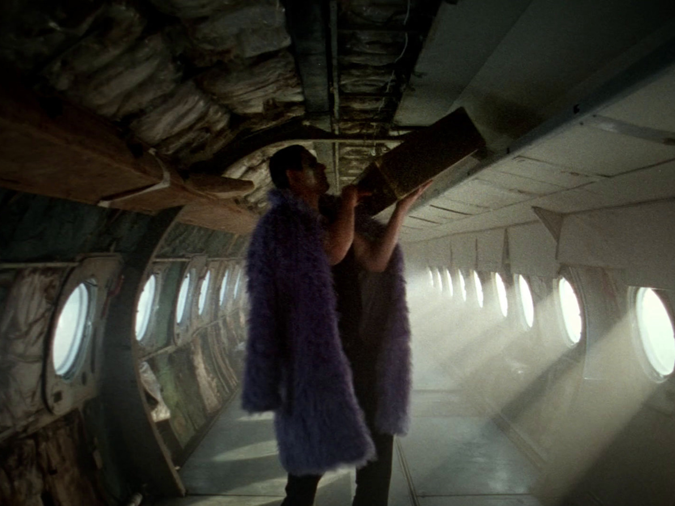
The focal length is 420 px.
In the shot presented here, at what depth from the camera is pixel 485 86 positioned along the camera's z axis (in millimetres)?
2544

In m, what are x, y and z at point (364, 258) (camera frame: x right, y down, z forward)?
(0.18, 0.03, 2.70)

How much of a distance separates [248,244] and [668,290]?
333cm

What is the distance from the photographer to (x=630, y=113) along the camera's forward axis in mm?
1516

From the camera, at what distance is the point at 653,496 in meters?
3.42

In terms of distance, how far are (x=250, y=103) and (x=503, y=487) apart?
15.7ft

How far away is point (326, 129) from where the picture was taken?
4.00m

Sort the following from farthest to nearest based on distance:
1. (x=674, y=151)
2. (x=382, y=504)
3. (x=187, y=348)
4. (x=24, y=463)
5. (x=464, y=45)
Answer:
(x=187, y=348) > (x=24, y=463) > (x=382, y=504) > (x=464, y=45) > (x=674, y=151)

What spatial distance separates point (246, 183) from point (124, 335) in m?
2.15

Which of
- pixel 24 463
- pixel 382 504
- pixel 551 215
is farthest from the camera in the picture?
pixel 551 215

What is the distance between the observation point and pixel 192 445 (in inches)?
239

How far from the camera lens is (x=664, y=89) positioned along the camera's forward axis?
1.29 meters

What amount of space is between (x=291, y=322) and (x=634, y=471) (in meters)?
3.71

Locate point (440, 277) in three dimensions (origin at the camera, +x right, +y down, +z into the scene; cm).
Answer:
(319, 77, 1278)

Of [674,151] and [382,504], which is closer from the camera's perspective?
[674,151]

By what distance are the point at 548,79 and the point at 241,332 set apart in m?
10.3

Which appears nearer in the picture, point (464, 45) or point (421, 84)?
point (464, 45)

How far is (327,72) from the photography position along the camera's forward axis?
283 centimetres

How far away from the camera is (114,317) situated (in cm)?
462

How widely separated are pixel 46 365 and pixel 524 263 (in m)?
5.47

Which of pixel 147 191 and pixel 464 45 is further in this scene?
pixel 147 191

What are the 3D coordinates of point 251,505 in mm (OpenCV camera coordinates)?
(-900, 2694, 4539)

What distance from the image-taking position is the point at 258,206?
752 centimetres
